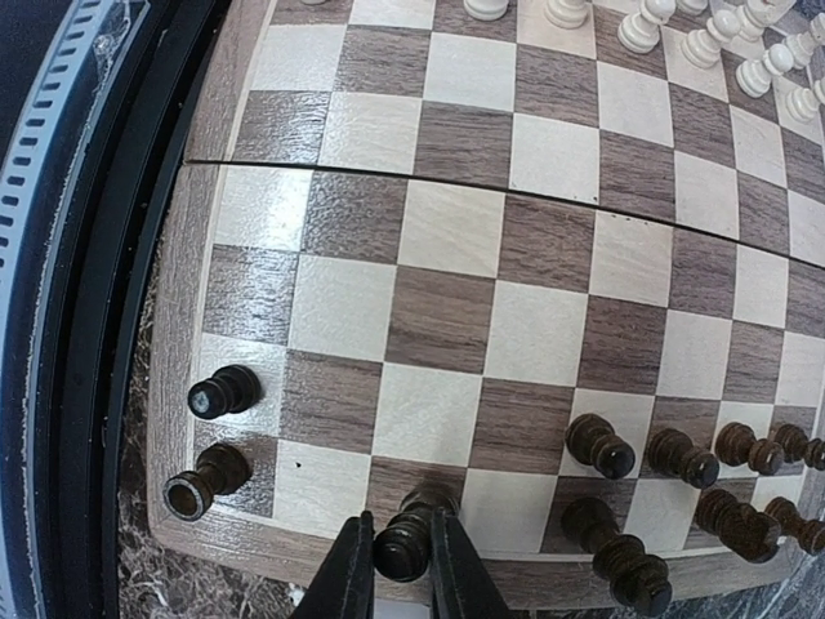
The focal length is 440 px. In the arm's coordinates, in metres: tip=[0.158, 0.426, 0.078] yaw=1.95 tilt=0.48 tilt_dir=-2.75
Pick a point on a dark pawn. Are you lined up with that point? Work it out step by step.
Dark pawn: pixel (637, 574)
Going straight down, the gripper lands at: (404, 479)
Error right in the image: about 0.058 m
Error up in the image: about -0.013 m
Image right, in the arm's axes = (cos(yaw), sin(yaw)) = (cos(1.95), sin(1.95)) = (-0.370, 0.929)
Image up, in the arm's axes = (-sin(yaw), cos(yaw)) = (-0.929, -0.370)
Move = error right * image right + error up * image up = 0.058 * (-0.370, 0.929) + (-0.013) * (-0.929, -0.370) = (-0.009, 0.059) m
Target = tip + move = (0.158, 0.426) + (-0.009, 0.059) = (0.149, 0.485) m
Length of the move = sqrt((-0.009)^2 + 0.059^2) = 0.060 m
Lined up (within 0.02 m)? 0.060 >= 0.02, so no
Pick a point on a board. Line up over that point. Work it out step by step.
Board: pixel (468, 235)
Going straight down, the gripper lands at: (404, 479)
Error right in the image: about 0.021 m
Error up in the image: about 0.076 m
Image right, in the arm's axes = (cos(yaw), sin(yaw)) = (cos(1.95), sin(1.95)) = (-0.370, 0.929)
Image up, in the arm's axes = (-sin(yaw), cos(yaw)) = (-0.929, -0.370)
Move = error right * image right + error up * image up = 0.021 * (-0.370, 0.929) + 0.076 * (-0.929, -0.370) = (-0.078, -0.009) m
Target = tip + move = (0.158, 0.426) + (-0.078, -0.009) = (0.080, 0.417) m
Length of the move = sqrt((-0.078)^2 + (-0.009)^2) = 0.079 m
Lined up to begin with (within 0.02 m)? 0.079 >= 0.02, so no
